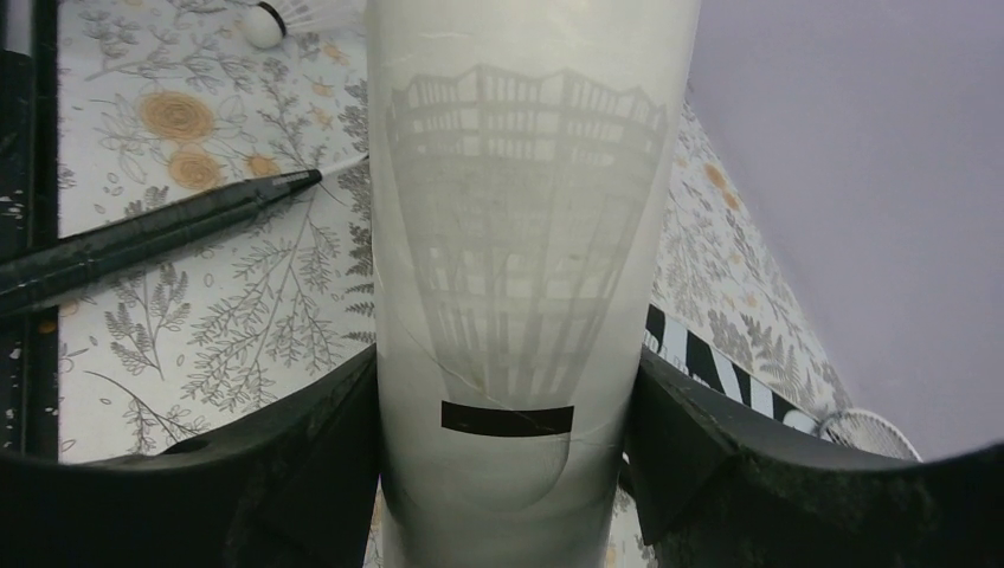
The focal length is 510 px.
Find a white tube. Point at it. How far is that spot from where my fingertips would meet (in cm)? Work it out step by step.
Where the fingertips would meet: at (504, 352), depth ≈ 14.9 cm
White tube: at (528, 88), depth ≈ 8.2 cm
Ahead = object depth - fingertip depth = 8.2 - 14.9 = -6.7 cm
Right of the fingertips ≈ 0.4 cm
Down from the fingertips ≈ -5.1 cm
Straight-line distance = sqrt(ahead^2 + right^2 + down^2) = sqrt((-6.7)^2 + 0.4^2 + (-5.1)^2) = 8.4 cm
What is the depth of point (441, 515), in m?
0.107
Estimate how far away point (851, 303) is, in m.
0.609
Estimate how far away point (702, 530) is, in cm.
8.1
